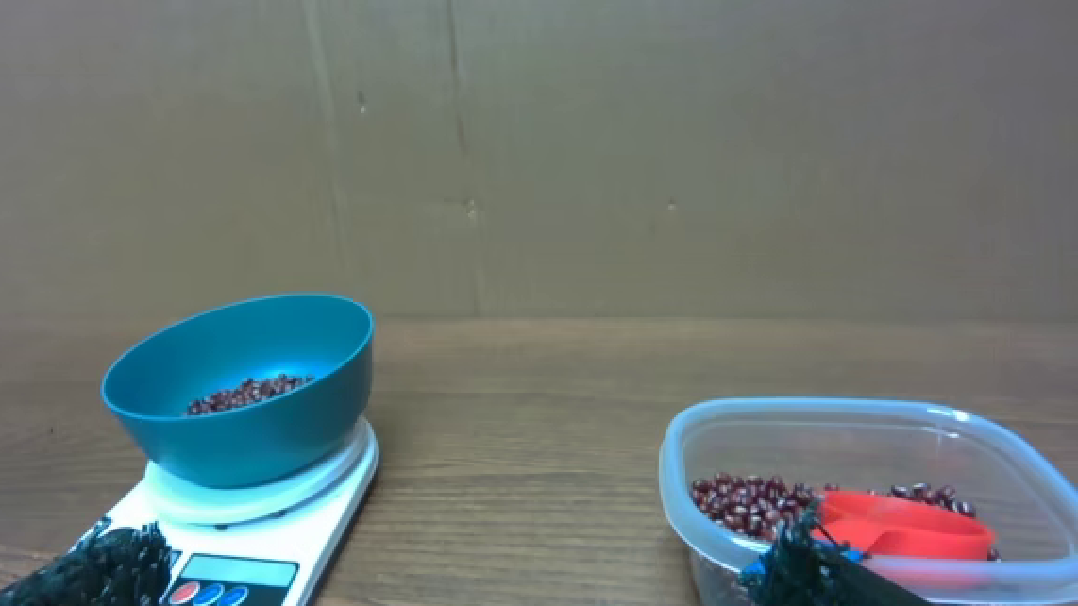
(1) If this photo were flipped top-to-bottom, on which side of centre would the bowl @ [257, 338] be: right or left?
Solution: Left
(2) Would rotating the camera to the right push the bowl @ [257, 338] further from the centre of view?
Solution: Yes
(3) Pushing it toward the image centre, which direction does the scale @ [253, 537] go: left or right?
Solution: Right
